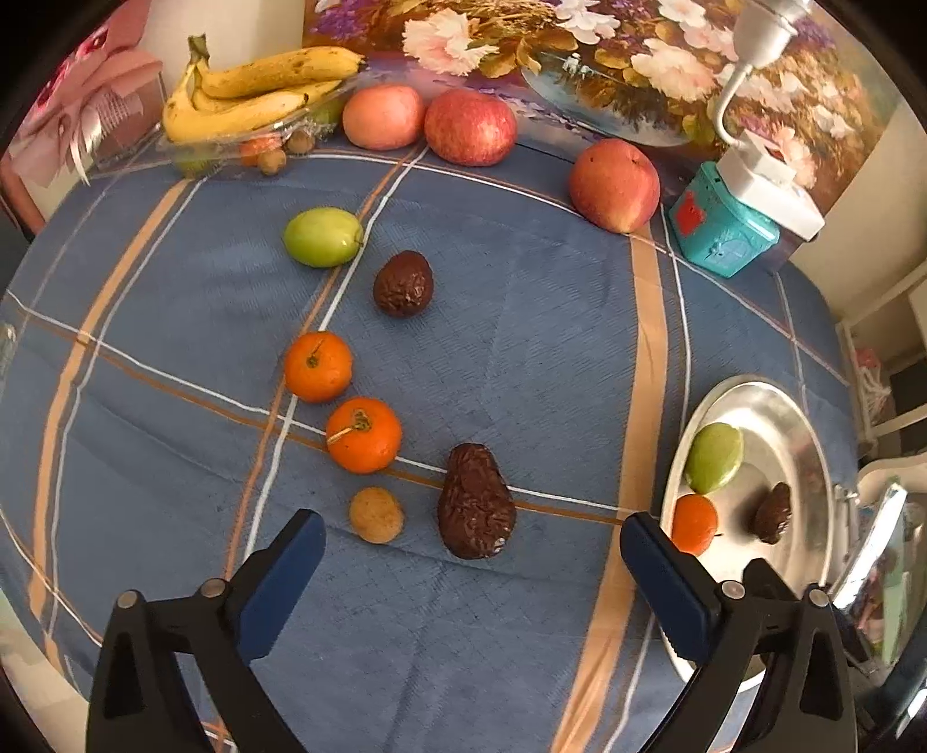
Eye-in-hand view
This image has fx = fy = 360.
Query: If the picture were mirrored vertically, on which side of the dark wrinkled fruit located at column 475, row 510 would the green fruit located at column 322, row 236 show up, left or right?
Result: left
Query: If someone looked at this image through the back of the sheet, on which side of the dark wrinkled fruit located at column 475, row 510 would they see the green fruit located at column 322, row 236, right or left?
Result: right
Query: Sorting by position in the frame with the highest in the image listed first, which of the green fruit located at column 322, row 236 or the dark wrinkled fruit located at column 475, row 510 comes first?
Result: the green fruit
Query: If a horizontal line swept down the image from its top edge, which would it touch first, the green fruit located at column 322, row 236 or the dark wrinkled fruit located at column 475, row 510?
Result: the green fruit
